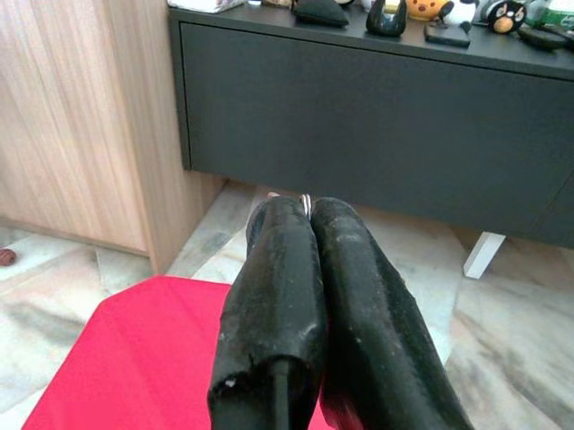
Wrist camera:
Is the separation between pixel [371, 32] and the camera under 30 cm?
no
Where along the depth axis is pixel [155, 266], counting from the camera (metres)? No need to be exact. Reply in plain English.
Looking through the camera, pixel [155, 266] is about 0.83 m away.
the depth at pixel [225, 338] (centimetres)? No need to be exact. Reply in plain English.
Pixel [225, 338] lies at roughly 6 cm from the camera.
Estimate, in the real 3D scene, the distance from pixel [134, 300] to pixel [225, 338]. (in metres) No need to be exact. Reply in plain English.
The distance of pixel [134, 300] from pixel [225, 338] is about 0.27 m.
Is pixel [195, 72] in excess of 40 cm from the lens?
yes
